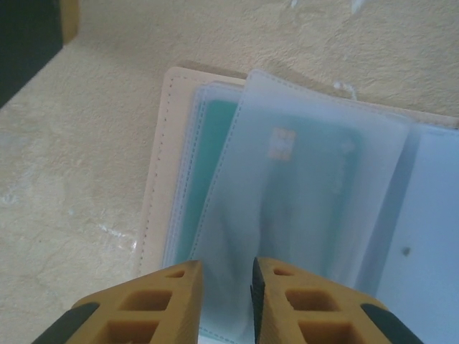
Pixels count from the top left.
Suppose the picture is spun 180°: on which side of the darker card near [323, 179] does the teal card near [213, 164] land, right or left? right
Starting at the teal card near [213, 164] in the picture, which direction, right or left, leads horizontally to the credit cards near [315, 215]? right
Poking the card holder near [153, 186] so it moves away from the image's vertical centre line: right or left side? right
